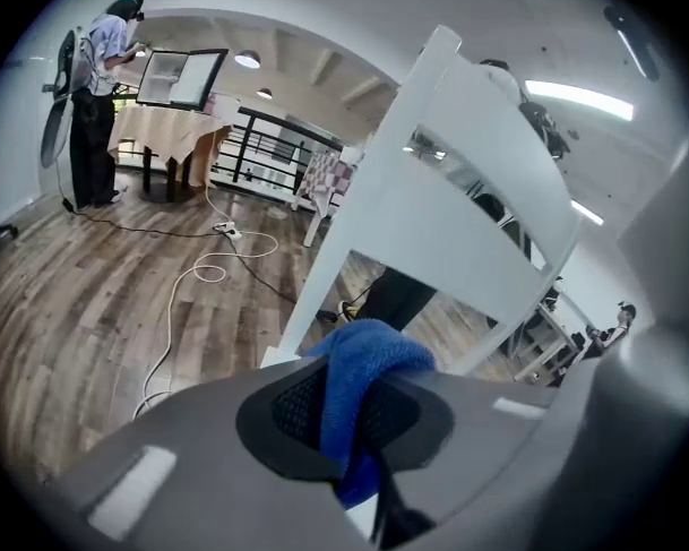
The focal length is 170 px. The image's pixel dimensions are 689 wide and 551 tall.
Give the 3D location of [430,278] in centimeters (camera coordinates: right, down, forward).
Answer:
(9.7, 0.4, 18.1)

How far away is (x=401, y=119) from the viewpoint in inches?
4.10

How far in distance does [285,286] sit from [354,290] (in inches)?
20.32

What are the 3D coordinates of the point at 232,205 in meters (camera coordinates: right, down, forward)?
(-1.086, -0.681, 1.406)

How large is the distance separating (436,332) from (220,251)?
172.4 centimetres

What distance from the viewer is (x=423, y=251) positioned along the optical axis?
16.5cm

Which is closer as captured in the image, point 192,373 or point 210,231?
point 192,373

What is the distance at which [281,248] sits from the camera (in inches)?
48.82

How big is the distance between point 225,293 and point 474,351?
3.096 ft

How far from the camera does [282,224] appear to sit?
1.561 m

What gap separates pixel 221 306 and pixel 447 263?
847mm

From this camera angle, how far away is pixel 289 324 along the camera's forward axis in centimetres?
21.3

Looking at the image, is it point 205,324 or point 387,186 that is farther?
point 205,324

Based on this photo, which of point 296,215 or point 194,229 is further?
point 296,215

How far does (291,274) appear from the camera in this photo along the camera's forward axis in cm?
106.8

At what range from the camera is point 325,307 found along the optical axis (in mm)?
988

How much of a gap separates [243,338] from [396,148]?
2.526 feet

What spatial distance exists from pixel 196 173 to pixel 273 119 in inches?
41.06

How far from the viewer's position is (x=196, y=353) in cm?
47.2

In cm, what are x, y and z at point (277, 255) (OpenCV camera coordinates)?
(-47.4, -14.4, 116.0)

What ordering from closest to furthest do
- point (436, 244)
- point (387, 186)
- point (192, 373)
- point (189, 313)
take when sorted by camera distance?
point (387, 186) → point (436, 244) → point (192, 373) → point (189, 313)

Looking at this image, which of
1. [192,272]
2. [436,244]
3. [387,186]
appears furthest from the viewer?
[192,272]

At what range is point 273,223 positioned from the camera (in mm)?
1502
